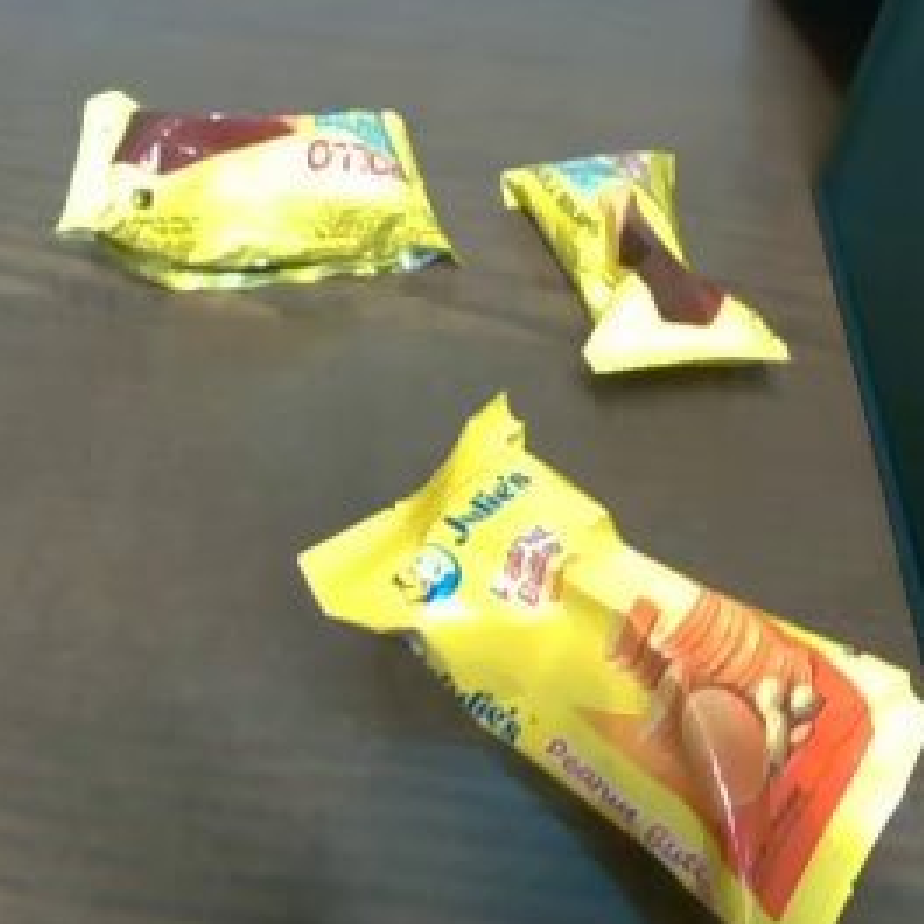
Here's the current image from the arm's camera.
How wide should I open the fingers to get around the yellow Apollo cake packet at (222, 197)?
1: 0.027 meters
2: 0.046 meters

2: 0.046 meters

What's the end-to-end length of the yellow Apollo cake packet at (222, 197)?
1: 0.390 meters
2: 0.194 meters
3: 0.048 meters
4: 0.097 meters

4: 0.097 meters

Estimate how far from the lens the yellow Apollo cake packet at (222, 197) is.
1: 0.299 meters
2: 0.149 meters

1: 0.299 meters

